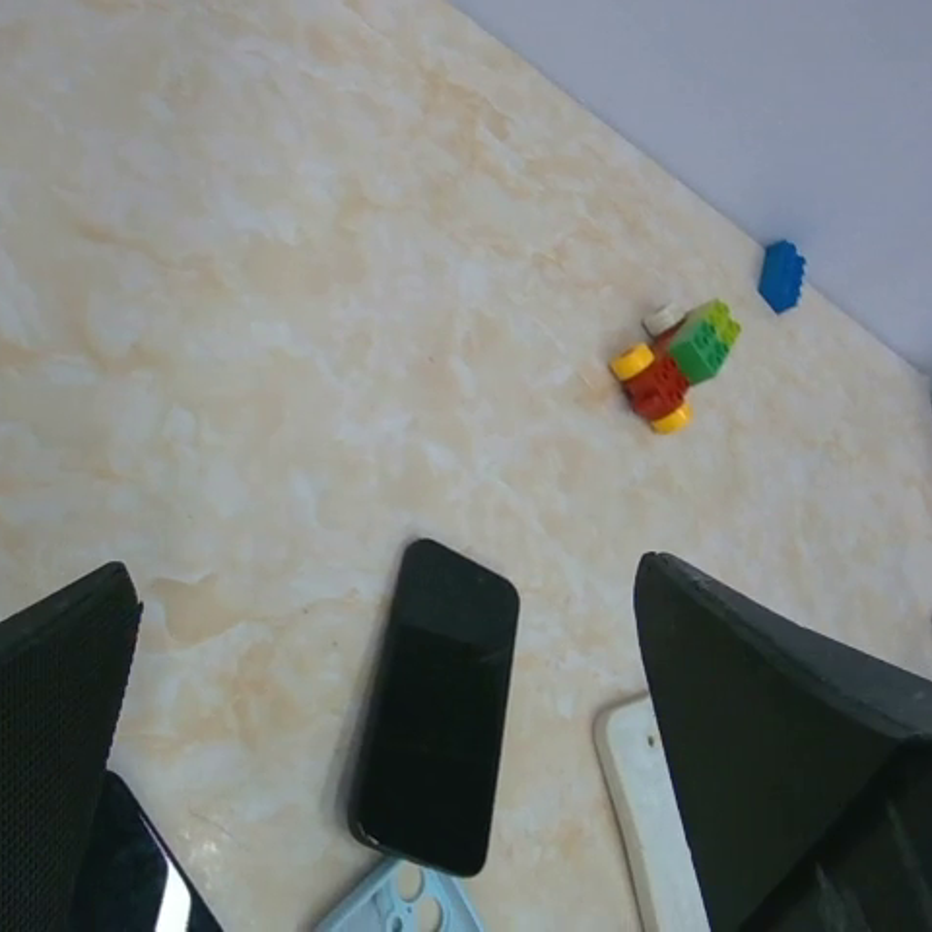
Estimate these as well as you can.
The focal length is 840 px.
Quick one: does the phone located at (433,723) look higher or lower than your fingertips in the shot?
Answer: lower
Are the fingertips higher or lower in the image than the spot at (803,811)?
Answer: higher
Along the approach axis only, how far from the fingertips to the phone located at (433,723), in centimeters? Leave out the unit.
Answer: 7.4
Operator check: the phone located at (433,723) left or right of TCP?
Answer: right
